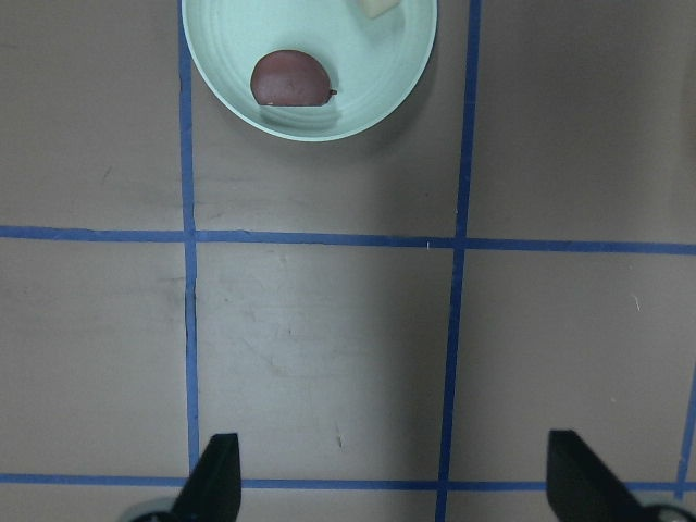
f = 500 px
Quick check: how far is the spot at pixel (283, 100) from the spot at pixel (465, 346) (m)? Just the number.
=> 0.273
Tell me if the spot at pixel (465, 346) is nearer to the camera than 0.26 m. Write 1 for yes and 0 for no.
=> 0
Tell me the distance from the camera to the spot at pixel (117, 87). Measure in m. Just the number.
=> 0.425
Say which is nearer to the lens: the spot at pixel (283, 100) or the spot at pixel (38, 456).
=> spot at pixel (283, 100)
